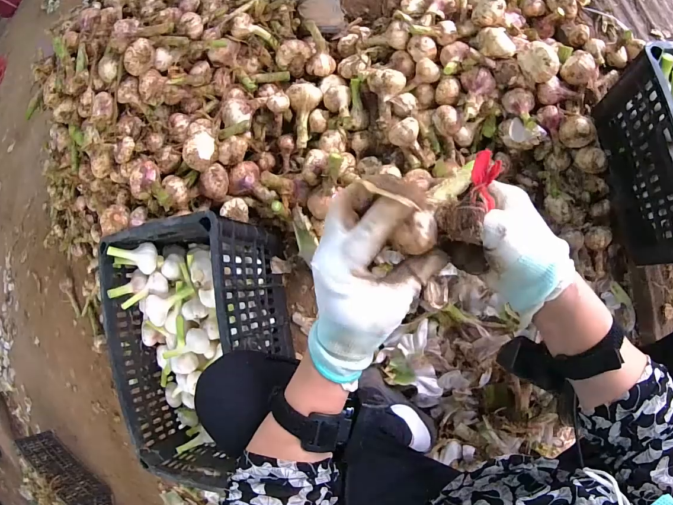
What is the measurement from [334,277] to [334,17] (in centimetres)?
62.9

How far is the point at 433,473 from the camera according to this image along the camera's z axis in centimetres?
38.1

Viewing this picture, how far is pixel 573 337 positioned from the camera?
0.737ft

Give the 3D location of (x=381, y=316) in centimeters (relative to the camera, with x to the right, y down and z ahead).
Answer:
(3.1, 4.5, 25.1)

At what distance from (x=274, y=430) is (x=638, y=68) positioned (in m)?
0.588

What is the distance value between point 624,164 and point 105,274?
92.0 centimetres

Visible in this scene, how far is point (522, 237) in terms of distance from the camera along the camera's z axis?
0.220 meters

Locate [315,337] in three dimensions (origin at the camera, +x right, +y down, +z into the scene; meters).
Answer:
(-0.017, 0.065, 0.278)

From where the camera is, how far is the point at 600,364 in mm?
214

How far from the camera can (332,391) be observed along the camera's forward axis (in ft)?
0.894

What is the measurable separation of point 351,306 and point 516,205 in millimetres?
142

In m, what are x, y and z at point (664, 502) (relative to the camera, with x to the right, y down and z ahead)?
(0.158, 0.140, 0.096)

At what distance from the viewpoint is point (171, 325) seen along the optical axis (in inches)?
23.66

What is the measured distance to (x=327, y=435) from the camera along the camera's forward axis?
273mm

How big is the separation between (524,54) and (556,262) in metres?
0.414

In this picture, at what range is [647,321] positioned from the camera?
17.87 inches

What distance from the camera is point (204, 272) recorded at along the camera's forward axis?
597 mm
